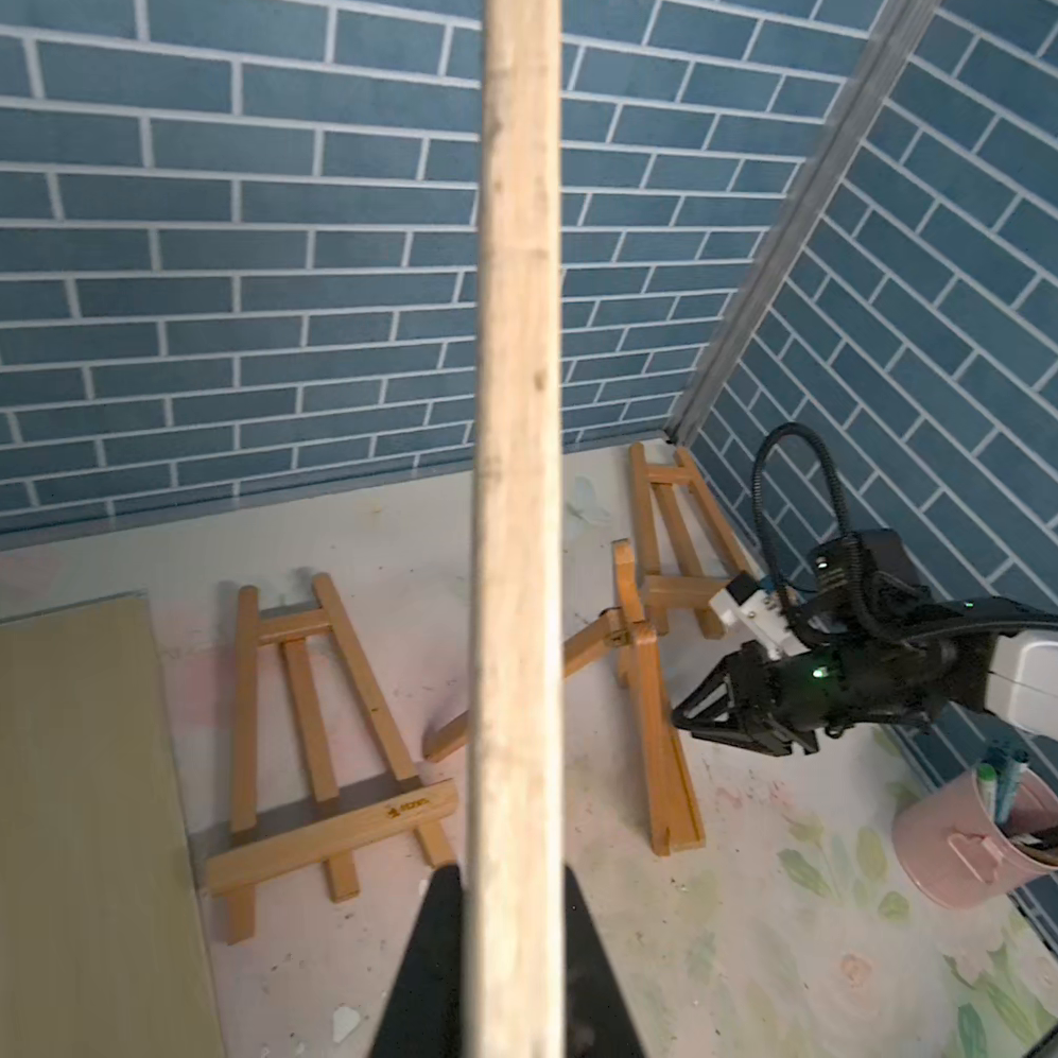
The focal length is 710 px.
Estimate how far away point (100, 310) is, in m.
0.58
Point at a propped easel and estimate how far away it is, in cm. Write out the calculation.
Location: (252, 861)
Opposite edges: (238, 595), (352, 896)
Span in the image = √((352 − 238)² + (896 − 595)²) = 322 px
True span ≈ 25.8 cm
Distance = focal length × true span ÷ span in the image = 710 × 25.8 ÷ 322 = 56.9 cm
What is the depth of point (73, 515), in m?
0.72
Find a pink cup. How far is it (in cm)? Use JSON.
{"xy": [959, 856], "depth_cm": 65.6}
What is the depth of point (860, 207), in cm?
82.7
